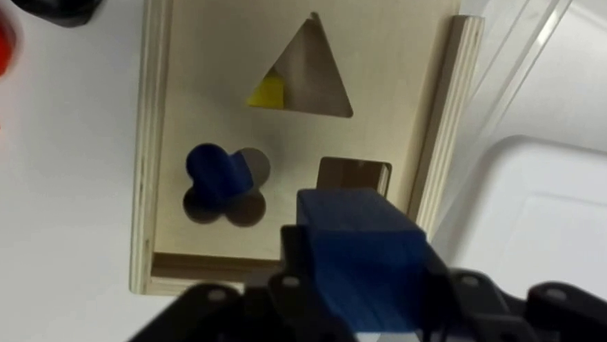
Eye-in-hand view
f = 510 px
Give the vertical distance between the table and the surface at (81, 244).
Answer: 0.0 centimeters
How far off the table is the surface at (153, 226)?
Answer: 13.7 centimeters
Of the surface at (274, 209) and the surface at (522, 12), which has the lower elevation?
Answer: the surface at (522, 12)
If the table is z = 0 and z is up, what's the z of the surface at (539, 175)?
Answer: 12.7 centimeters
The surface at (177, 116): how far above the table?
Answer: 13.0 centimeters
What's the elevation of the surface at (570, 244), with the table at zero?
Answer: 12.6 centimeters
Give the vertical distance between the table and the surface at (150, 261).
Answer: 13.7 centimeters
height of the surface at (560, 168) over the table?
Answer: 12.8 centimeters
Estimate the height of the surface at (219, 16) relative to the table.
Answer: 13.1 centimeters
